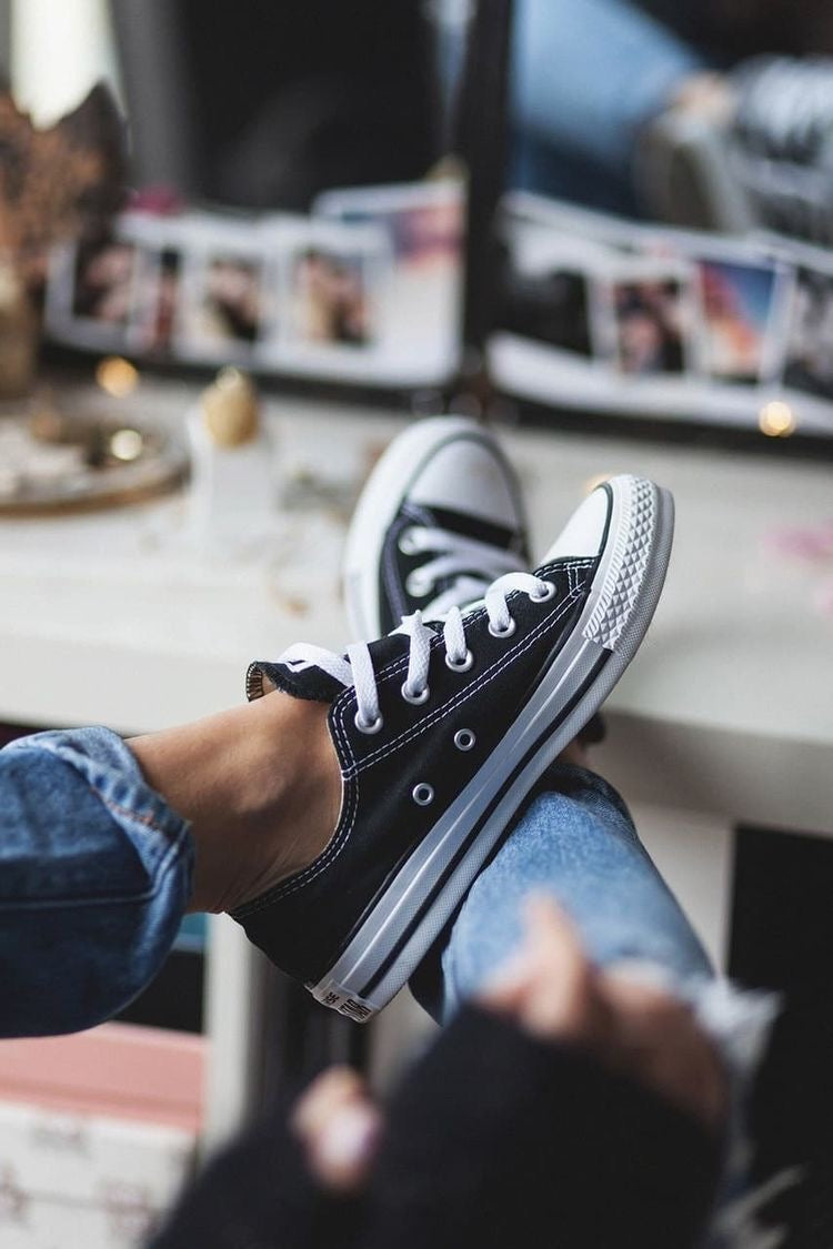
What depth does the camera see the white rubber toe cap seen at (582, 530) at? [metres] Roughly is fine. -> Roughly 1.00 m from the viewpoint.
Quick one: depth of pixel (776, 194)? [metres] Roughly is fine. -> It's about 1.30 m away.
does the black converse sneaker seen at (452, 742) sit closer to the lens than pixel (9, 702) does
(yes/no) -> Yes.
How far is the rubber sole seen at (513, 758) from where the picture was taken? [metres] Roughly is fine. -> 0.93 m or so.
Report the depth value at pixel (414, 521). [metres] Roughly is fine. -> Roughly 1.13 m.
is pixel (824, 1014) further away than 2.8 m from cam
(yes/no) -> No.
